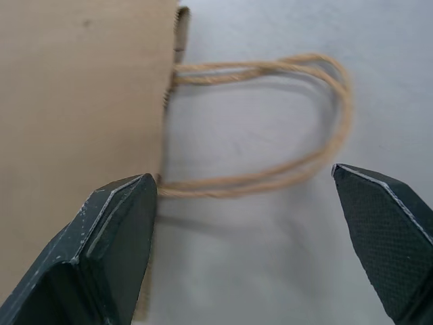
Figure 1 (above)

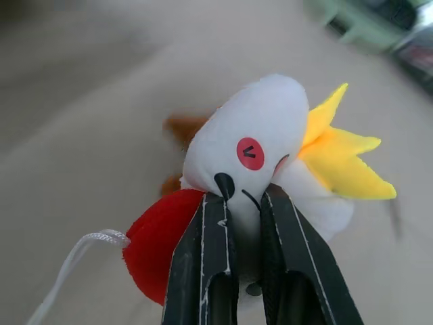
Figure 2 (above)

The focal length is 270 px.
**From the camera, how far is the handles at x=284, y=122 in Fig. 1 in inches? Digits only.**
5.1

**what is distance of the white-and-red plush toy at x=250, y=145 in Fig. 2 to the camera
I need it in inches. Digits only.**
3.5

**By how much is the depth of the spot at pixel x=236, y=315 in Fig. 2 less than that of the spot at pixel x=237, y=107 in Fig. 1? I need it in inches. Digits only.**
3.0

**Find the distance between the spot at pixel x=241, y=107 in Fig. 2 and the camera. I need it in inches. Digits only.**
3.7

